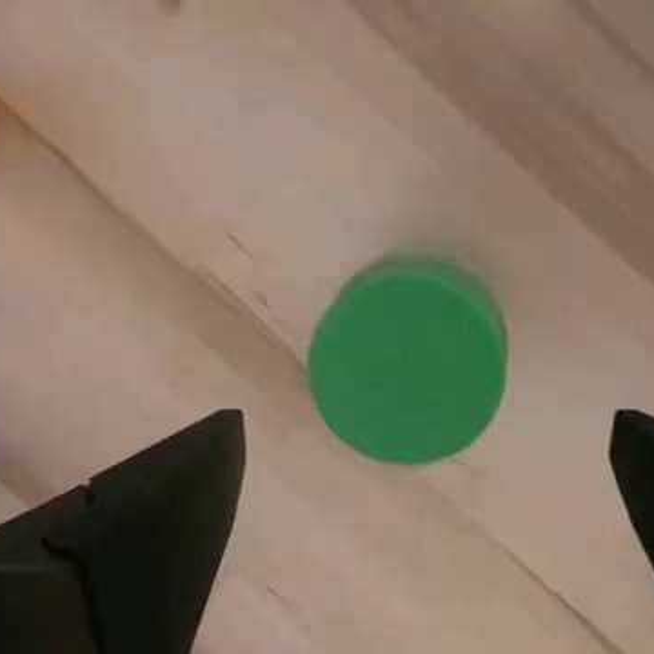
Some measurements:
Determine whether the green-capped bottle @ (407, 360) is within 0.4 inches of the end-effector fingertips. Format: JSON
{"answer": false}

